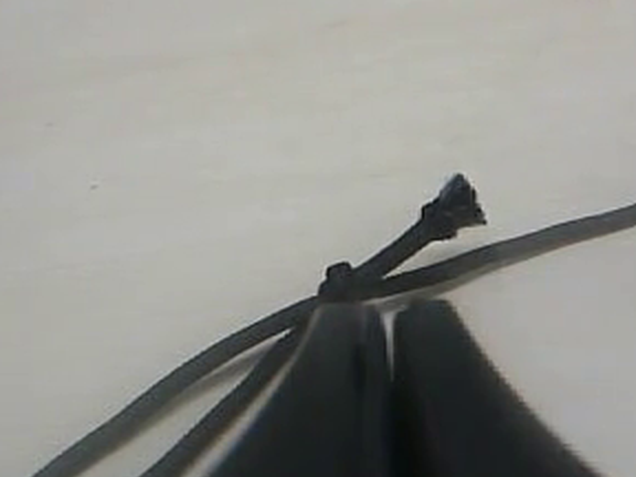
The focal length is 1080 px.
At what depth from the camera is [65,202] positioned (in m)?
0.478

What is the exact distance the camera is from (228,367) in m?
0.386

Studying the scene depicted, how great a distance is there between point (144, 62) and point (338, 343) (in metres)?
0.481

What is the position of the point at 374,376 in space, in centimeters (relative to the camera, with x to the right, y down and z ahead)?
(0.5, 1.2, 9.9)

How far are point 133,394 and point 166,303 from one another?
44mm

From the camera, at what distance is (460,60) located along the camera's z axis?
0.524m

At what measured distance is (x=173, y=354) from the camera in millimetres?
396

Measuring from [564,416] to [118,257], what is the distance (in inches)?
7.52

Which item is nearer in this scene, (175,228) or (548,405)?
(548,405)

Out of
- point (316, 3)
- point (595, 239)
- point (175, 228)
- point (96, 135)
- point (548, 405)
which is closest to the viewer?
point (548, 405)

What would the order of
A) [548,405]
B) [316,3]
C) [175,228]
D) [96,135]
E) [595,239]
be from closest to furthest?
[548,405] < [595,239] < [175,228] < [96,135] < [316,3]

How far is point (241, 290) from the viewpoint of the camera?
417 millimetres

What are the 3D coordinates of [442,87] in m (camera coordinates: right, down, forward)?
(0.059, -0.071, 0.506)

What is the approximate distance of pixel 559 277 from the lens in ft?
1.299

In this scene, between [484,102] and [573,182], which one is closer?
[573,182]

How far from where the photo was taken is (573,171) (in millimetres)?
442

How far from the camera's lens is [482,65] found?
51.7 centimetres

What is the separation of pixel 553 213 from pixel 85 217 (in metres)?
0.196

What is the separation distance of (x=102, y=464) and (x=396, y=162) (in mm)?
179

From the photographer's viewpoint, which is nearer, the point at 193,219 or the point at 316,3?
the point at 193,219

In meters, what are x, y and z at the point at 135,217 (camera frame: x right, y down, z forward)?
(-0.076, -0.009, 0.463)

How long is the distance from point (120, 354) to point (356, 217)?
0.351 ft

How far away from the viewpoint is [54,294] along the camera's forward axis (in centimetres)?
43.1
